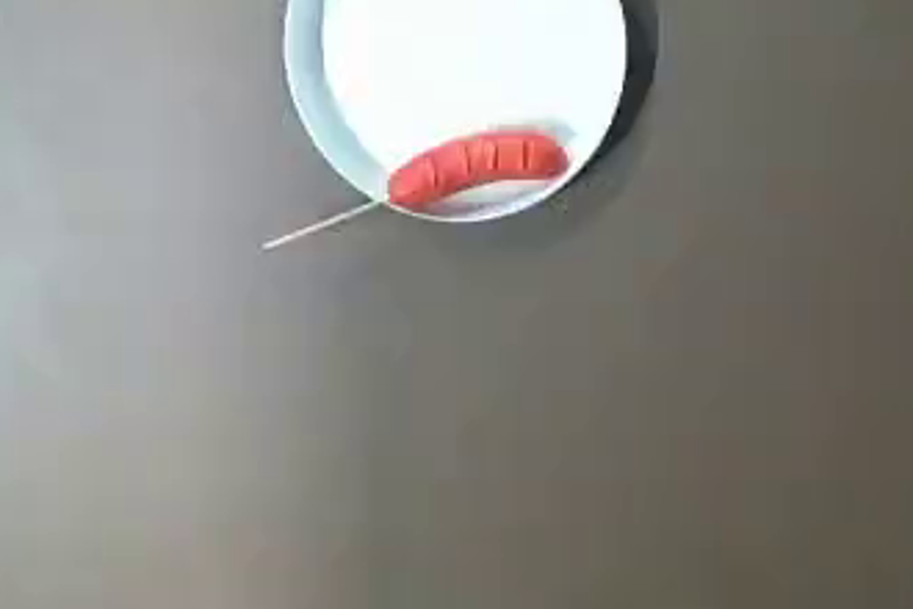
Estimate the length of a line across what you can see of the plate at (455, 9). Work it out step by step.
True size ≈ 18.4 cm
Edge pixels: (286, 45), (623, 45)
Apparent size = 623 - 286 = 337 px
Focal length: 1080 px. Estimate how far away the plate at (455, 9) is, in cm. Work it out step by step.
Depth = focal length * true size / apparent size = 1080 * 18.4 / 337 = 59.0 cm
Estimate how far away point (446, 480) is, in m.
0.660
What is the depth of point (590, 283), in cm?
62.1
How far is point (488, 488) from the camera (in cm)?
65.9
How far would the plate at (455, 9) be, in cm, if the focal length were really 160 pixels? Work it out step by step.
Depth = focal length * true size / apparent size = 160 * 18.4 / 337 = 8.7 cm
